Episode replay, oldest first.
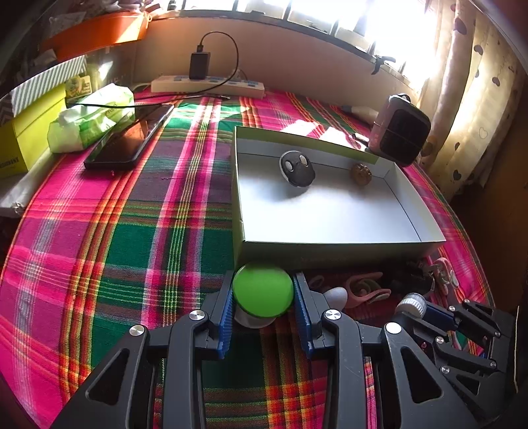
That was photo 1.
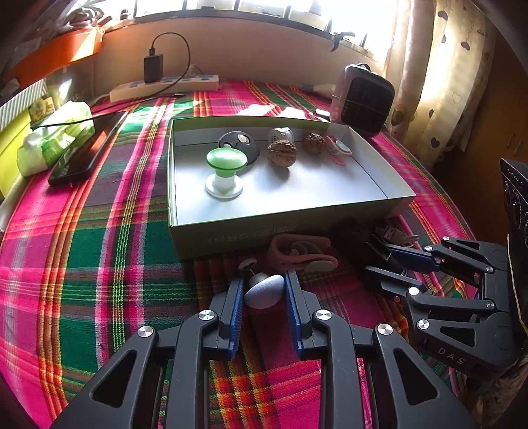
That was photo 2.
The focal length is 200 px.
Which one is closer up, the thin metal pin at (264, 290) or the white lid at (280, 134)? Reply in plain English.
The nearer one is the thin metal pin.
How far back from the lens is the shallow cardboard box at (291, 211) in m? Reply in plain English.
0.12 m.
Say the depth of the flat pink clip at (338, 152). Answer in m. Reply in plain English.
Roughly 0.23 m.
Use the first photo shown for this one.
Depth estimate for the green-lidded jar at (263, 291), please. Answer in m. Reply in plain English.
I'd say 0.10 m.
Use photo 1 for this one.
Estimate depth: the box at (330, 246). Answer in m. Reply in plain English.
About 0.12 m from the camera.
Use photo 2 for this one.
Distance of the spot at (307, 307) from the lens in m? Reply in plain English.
Somewhere near 0.09 m.
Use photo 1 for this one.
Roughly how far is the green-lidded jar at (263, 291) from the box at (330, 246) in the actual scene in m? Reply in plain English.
0.05 m
